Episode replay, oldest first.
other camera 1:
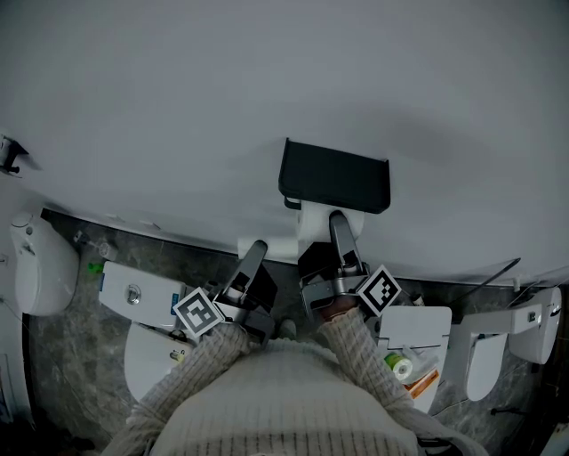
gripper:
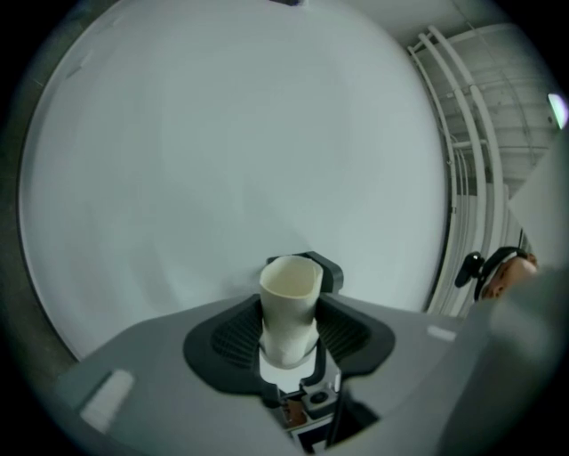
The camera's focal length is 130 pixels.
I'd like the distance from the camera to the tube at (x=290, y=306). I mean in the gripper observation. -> The depth is 7.5cm.
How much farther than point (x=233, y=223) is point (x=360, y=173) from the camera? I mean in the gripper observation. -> by 6.6cm
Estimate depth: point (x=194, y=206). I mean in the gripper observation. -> 18.6cm from the camera.
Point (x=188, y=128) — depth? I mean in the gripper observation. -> 15.8cm or so.
